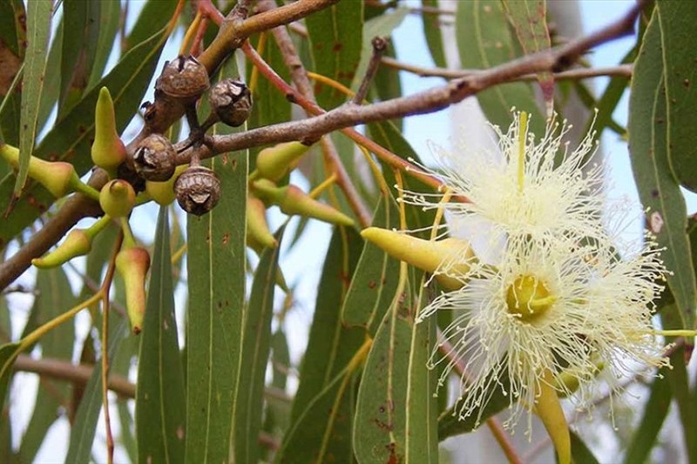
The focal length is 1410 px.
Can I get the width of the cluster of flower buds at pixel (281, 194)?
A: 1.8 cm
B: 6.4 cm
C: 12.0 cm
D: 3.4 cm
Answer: A
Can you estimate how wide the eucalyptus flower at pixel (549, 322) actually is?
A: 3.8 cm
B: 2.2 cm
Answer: A
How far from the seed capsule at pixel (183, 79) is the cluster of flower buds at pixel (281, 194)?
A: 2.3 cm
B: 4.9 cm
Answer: B
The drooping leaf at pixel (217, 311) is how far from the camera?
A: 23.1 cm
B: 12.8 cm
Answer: A
